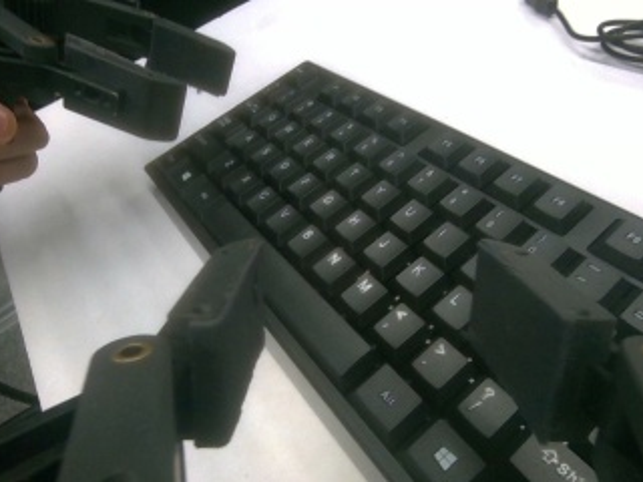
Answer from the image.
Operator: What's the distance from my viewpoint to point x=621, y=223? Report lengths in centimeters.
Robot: approx. 15.3 cm
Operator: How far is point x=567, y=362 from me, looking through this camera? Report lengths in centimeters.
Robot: approx. 6.9 cm
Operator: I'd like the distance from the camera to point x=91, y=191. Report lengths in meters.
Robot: approx. 0.286 m
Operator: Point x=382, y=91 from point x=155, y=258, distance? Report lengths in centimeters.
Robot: approx. 17.3 cm
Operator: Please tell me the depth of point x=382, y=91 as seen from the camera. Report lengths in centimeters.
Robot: approx. 28.2 cm
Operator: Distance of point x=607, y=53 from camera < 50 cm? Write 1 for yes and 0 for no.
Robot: 1
